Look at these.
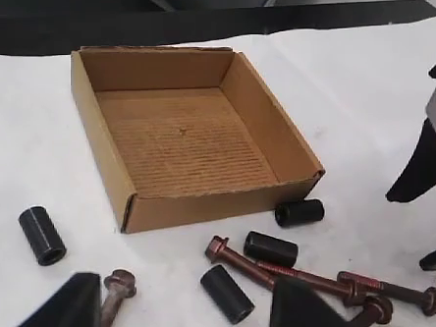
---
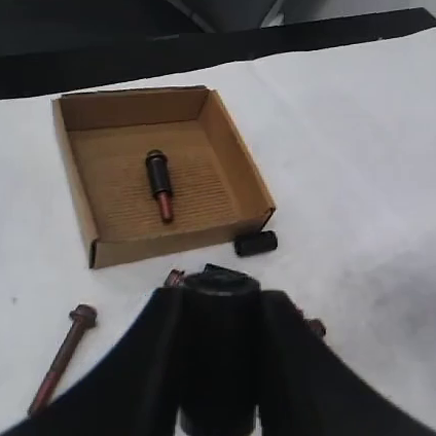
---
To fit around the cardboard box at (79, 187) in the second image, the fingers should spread 6 inches.
